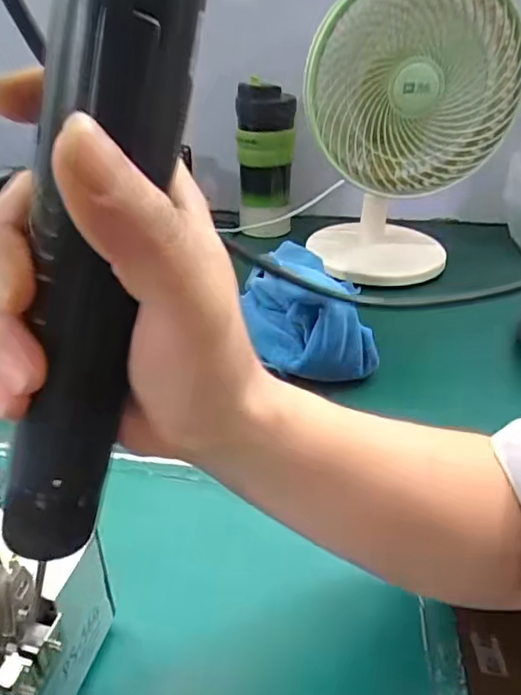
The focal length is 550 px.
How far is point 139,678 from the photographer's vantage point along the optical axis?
0.289m

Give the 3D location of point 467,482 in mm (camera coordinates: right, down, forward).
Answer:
(99, 64, 262)

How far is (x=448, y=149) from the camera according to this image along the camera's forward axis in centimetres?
60.8

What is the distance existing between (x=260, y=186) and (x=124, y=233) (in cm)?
79.2

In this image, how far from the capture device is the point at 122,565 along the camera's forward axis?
0.317 m

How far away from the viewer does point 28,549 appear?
0.613ft

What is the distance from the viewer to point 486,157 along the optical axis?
615 mm

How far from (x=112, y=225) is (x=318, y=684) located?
0.897ft

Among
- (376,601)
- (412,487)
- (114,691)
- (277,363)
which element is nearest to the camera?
(412,487)

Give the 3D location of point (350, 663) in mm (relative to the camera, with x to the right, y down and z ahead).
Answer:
(49, 173, 300)

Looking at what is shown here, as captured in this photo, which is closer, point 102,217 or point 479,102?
point 102,217

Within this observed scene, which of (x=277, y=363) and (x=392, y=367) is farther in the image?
(x=392, y=367)

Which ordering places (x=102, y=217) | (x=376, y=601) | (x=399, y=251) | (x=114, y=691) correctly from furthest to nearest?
(x=399, y=251), (x=376, y=601), (x=114, y=691), (x=102, y=217)

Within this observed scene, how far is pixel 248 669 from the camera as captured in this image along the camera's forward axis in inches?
11.68

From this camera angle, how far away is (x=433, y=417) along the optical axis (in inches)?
27.52

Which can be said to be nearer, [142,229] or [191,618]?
[142,229]

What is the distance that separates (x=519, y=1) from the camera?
1.929 ft

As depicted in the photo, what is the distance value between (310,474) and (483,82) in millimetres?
532

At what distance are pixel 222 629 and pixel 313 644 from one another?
0.052 meters

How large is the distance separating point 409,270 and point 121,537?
1.718 feet

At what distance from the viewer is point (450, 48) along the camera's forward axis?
52.2cm

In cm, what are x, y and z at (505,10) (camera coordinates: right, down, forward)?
(25.0, -34.5, 56.1)

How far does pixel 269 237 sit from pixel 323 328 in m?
0.405
